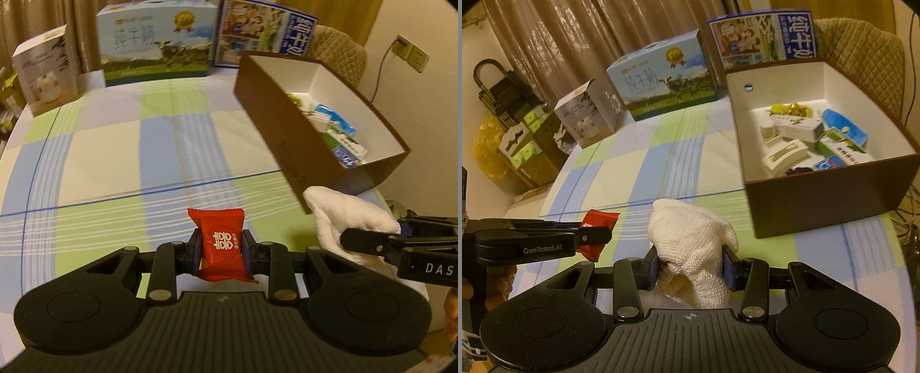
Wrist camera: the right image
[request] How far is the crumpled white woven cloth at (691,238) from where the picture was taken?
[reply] 12.5 cm
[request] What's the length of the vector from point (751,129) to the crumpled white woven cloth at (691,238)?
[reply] 37.6 cm
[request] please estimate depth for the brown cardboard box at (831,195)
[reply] 20.3 cm
